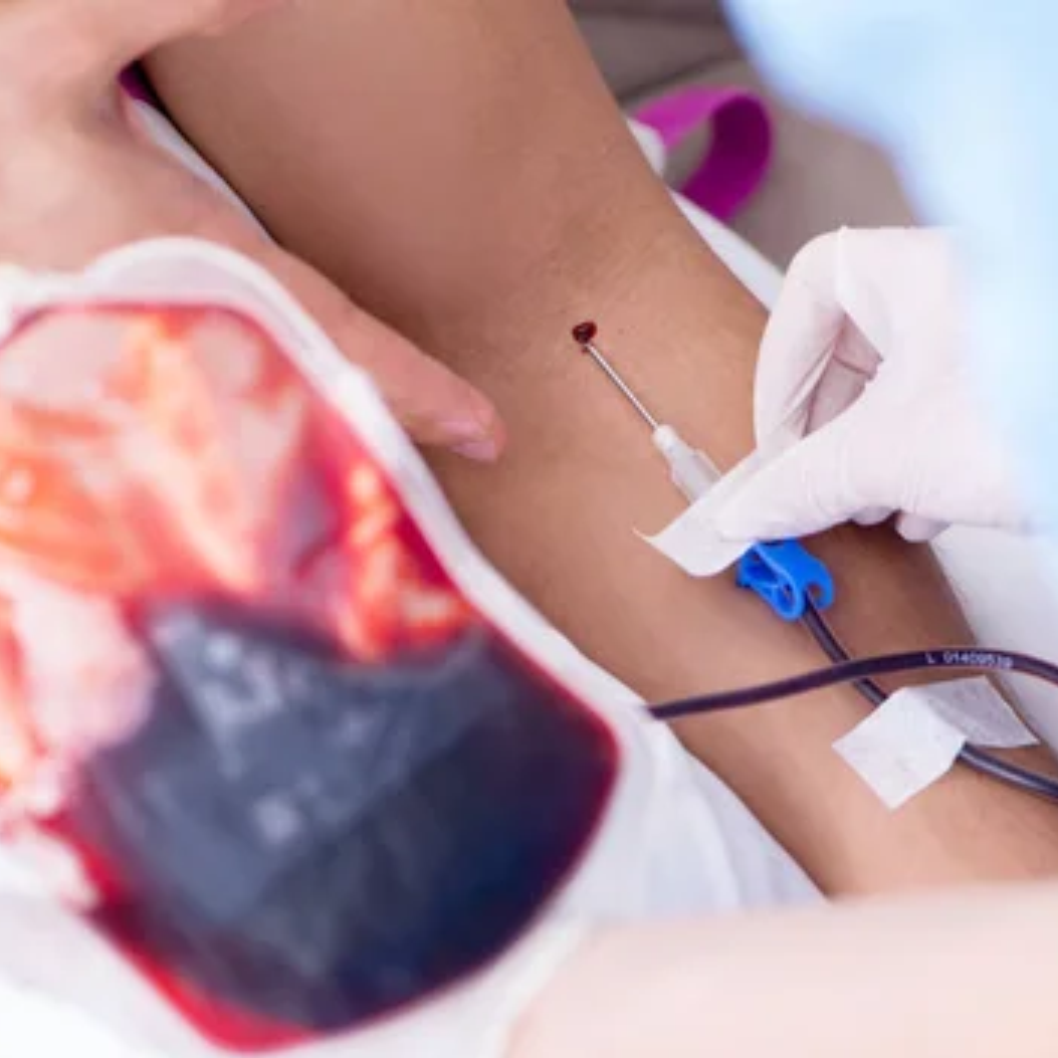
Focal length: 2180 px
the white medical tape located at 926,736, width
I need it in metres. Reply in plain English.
0.025 meters or so.
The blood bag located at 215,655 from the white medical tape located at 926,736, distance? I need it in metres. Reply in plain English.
Estimated: 0.211 meters.
